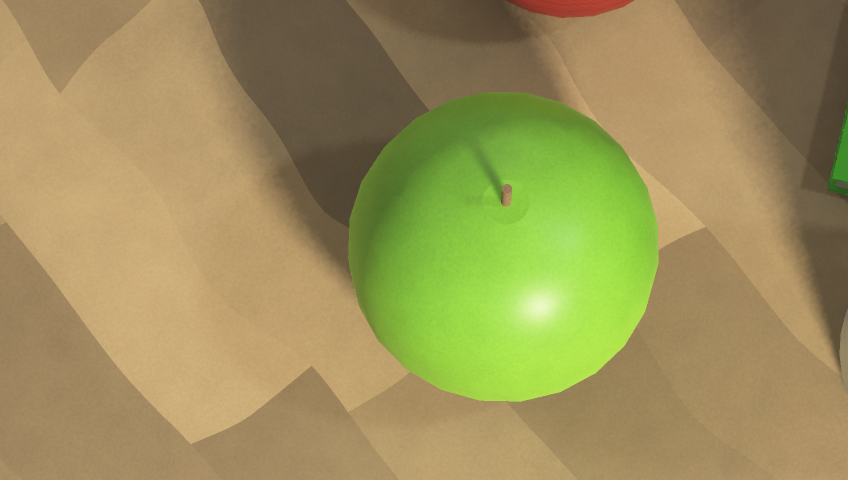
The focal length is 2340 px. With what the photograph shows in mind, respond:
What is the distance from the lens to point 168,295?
0.653 m

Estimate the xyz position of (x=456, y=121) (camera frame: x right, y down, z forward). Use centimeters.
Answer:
(0.8, -3.0, 59.6)

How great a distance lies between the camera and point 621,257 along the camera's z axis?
1.932ft

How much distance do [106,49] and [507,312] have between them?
16.5cm

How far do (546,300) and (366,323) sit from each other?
0.084 m

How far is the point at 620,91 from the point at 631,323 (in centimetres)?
9.3

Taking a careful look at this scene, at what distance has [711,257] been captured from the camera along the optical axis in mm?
655

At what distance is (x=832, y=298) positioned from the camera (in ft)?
2.135

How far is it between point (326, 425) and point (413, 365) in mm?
49

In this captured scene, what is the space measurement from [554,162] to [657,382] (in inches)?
3.48

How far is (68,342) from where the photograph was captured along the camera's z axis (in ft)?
2.131

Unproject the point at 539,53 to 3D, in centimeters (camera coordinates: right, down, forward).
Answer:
(3.3, -5.4, 67.4)

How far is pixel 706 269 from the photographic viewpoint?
2.145ft

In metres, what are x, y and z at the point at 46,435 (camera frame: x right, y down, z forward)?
(-0.104, 0.054, 0.642)

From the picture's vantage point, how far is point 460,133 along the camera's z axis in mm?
592

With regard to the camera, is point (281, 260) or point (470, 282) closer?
point (470, 282)

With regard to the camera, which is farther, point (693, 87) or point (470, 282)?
point (693, 87)

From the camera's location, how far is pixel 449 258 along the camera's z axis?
58.1 centimetres

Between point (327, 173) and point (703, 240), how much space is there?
0.108m

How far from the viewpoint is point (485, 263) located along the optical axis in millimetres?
578
